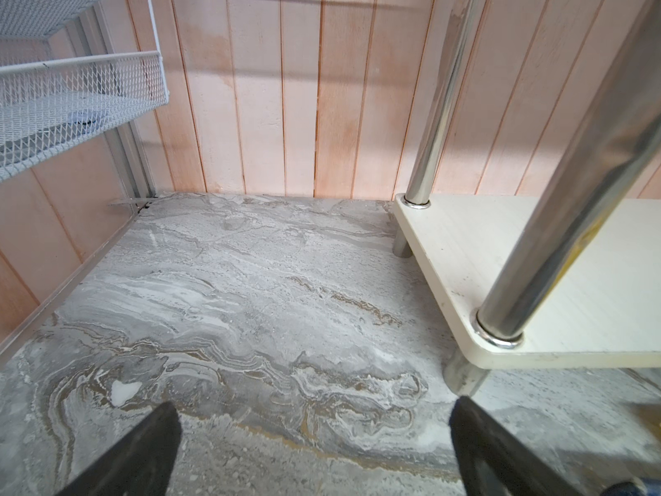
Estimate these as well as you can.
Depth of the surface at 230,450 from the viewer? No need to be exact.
0.17 m.
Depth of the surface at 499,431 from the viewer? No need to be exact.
0.08 m.
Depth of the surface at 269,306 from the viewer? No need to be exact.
0.26 m.
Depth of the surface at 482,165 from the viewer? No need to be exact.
0.48 m.
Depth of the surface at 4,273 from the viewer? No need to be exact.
0.25 m.
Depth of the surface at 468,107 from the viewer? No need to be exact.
0.43 m.
